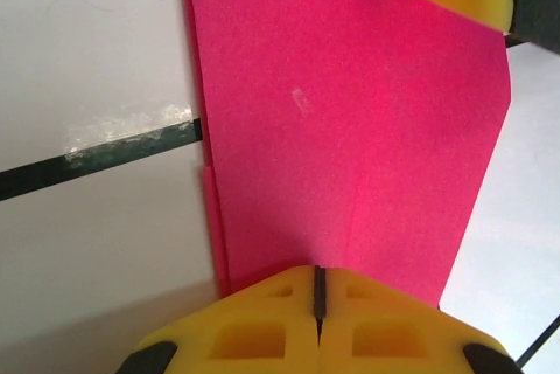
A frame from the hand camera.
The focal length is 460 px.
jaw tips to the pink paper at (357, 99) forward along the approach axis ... 0.026 meters
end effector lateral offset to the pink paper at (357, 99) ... right by 0.008 meters
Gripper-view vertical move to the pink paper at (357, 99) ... up
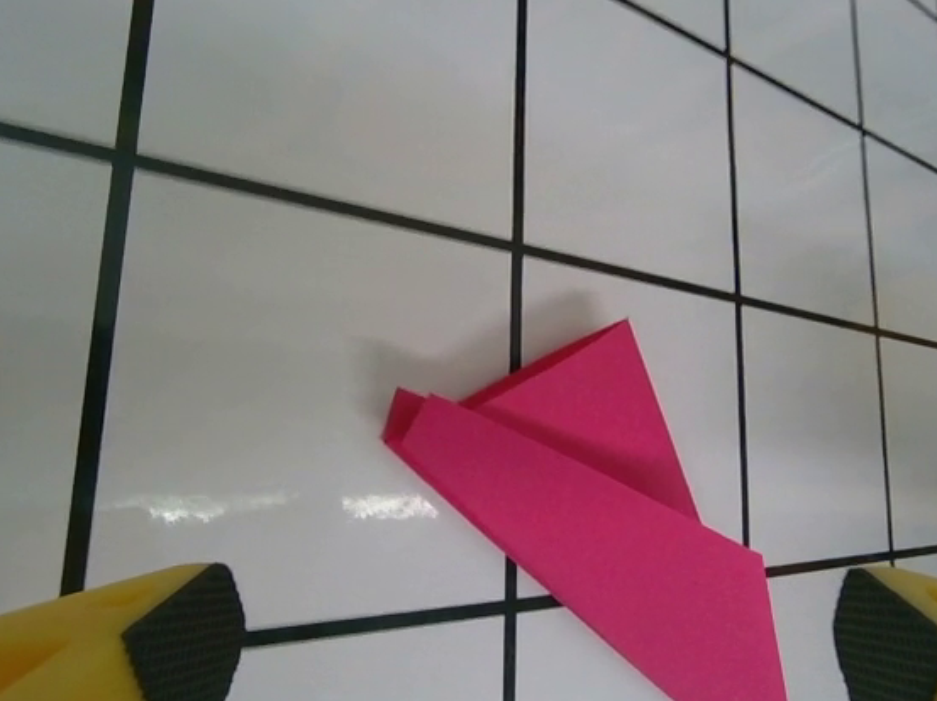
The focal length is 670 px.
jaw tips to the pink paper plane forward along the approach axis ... 0.078 meters
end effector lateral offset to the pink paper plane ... right by 0.005 meters
